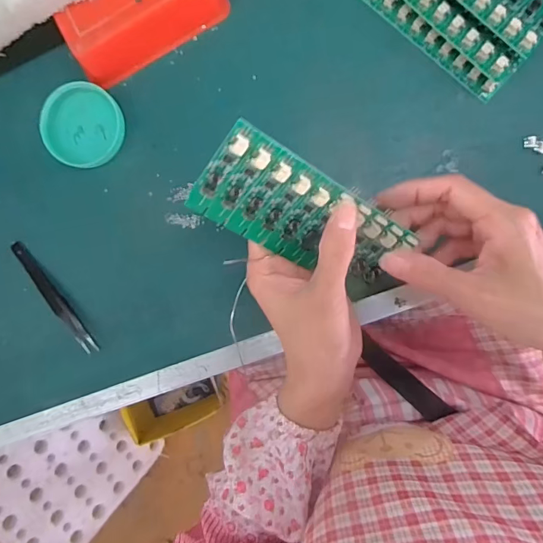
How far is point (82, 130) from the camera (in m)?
0.345
